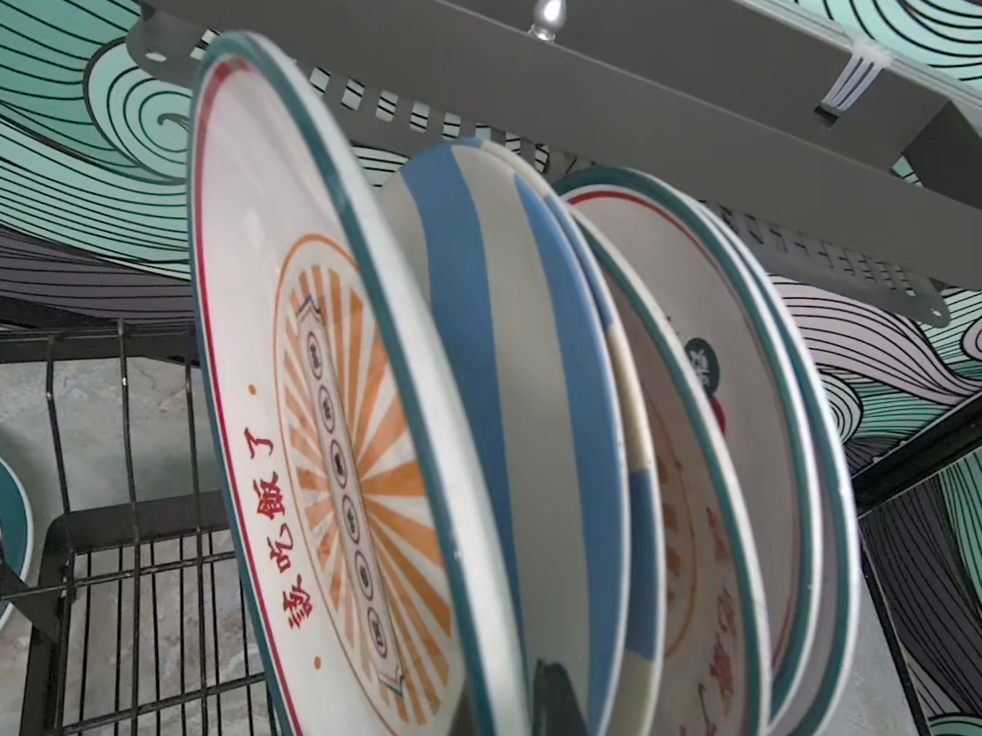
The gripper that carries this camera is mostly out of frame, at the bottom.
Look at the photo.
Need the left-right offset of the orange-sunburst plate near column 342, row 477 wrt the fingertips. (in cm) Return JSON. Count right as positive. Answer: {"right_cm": -4.4}
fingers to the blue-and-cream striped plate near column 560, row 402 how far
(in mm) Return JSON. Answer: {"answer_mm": 49}
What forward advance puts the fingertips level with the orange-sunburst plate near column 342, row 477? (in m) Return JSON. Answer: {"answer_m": 0.064}
